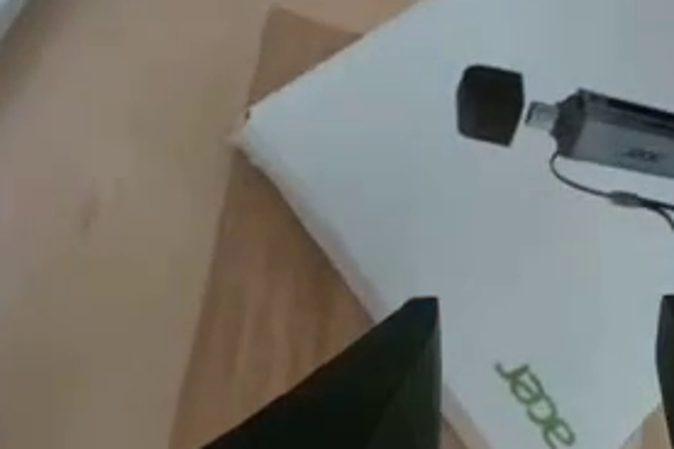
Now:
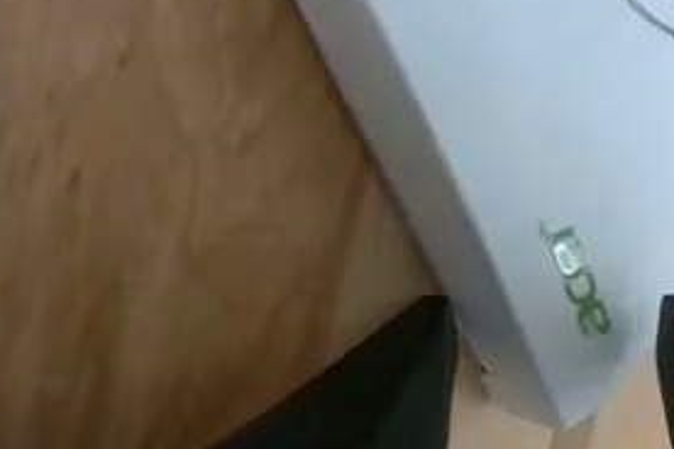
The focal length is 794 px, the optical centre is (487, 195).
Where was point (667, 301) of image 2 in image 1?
on the gripper
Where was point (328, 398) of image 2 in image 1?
on the gripper
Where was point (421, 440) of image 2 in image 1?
on the gripper
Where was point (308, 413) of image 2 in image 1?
on the gripper
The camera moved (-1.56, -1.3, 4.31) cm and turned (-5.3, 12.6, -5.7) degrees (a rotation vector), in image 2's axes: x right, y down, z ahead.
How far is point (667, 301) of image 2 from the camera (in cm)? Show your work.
Match in image 1: it moves with the camera, so can't triangulate
Depth by eye ≈ 10.4 cm
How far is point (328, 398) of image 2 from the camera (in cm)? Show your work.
Match in image 1: it moves with the camera, so can't triangulate
Depth by eye ≈ 7.5 cm
